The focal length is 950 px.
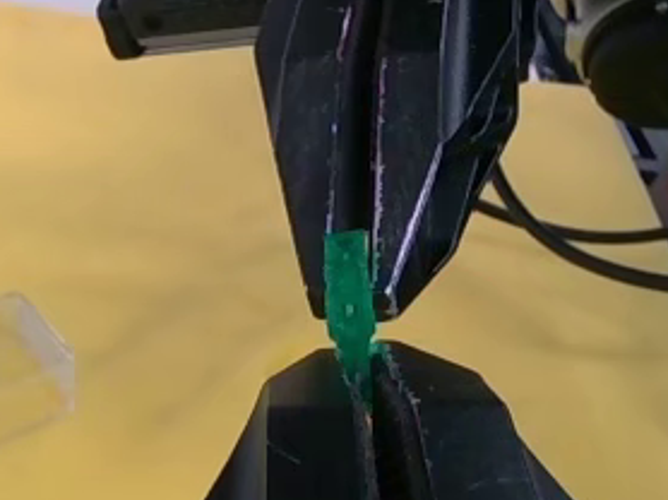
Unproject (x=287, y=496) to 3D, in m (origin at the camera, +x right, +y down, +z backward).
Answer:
(-0.003, 0.018, -0.067)

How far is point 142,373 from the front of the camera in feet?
0.975

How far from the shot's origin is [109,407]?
28.3 centimetres

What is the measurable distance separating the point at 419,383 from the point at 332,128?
1.66 inches

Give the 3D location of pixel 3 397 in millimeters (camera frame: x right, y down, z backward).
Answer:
(-99, 44, -276)

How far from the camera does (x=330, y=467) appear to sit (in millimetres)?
71

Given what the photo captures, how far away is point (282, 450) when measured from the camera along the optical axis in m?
0.072

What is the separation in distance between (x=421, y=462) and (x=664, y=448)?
28.0cm

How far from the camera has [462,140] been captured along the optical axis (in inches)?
4.54

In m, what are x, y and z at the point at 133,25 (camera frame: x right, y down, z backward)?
(-0.039, -0.044, -0.186)

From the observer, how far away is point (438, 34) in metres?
0.124

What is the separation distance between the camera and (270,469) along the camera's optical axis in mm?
70

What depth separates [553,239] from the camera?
1.144 ft

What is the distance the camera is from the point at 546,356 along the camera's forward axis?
0.345 m
